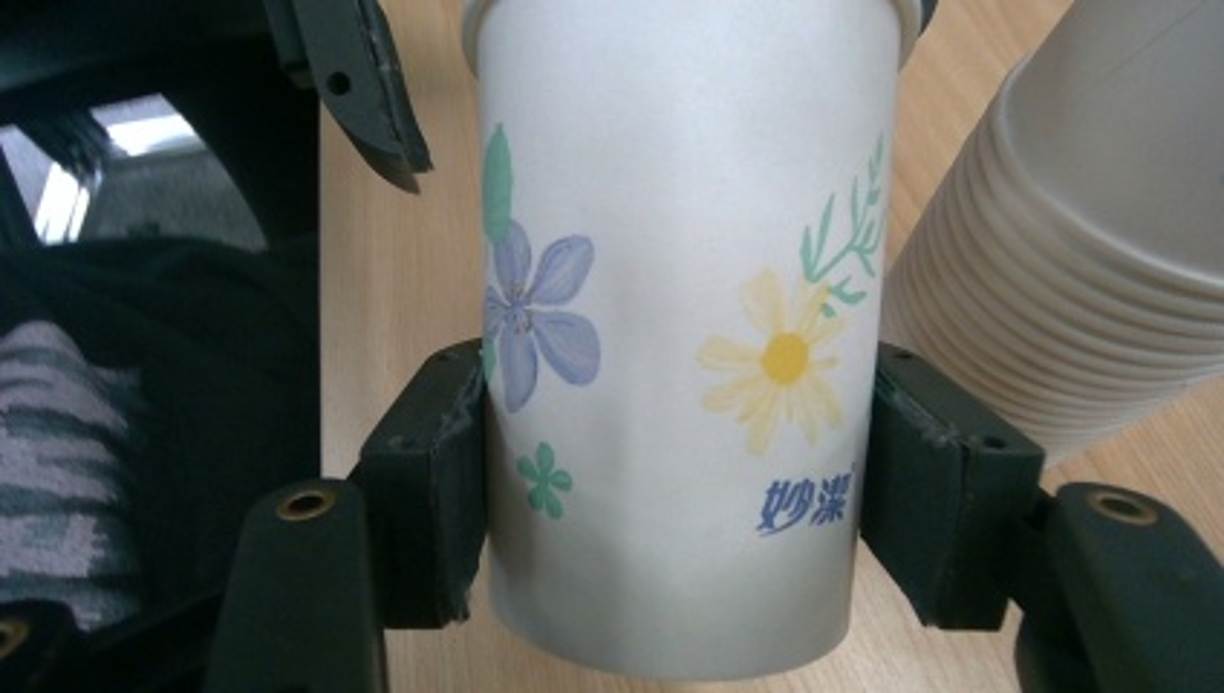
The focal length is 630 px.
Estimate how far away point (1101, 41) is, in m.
0.105
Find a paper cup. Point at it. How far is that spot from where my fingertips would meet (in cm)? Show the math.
Where the fingertips would meet: pixel (660, 382), depth ≈ 11.2 cm
Paper cup: pixel (685, 119), depth ≈ 6.6 cm
Ahead = object depth - fingertip depth = 6.6 - 11.2 = -4.6 cm
Right of the fingertips ≈ -0.1 cm
Down from the fingertips ≈ -3.0 cm
Distance = √(ahead² + right² + down²) = √((-4.6)² + (-0.1)² + (-3.0)²) = 5.5 cm
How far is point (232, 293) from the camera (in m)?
0.283
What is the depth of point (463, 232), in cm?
24.4
